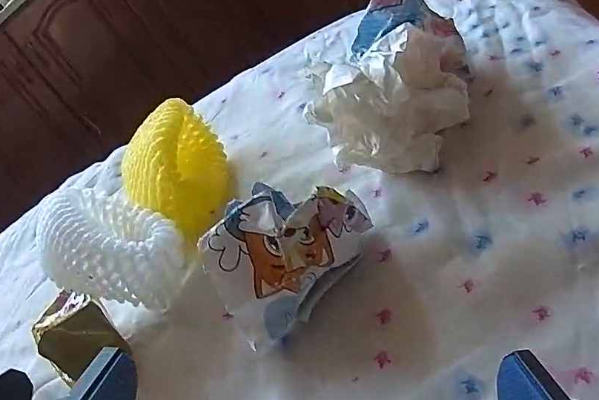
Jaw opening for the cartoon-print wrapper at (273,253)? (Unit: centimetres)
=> About 6.2 cm.
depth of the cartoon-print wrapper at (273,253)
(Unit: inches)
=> About 6.5 in.
